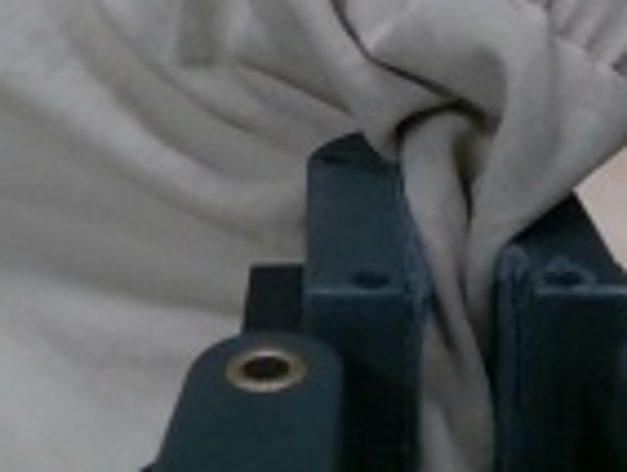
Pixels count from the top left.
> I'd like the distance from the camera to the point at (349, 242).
8 cm.
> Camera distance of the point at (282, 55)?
9 cm.
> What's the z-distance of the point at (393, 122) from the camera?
9 cm.
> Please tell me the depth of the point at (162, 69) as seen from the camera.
10 cm.
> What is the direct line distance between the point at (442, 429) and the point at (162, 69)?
4 cm.
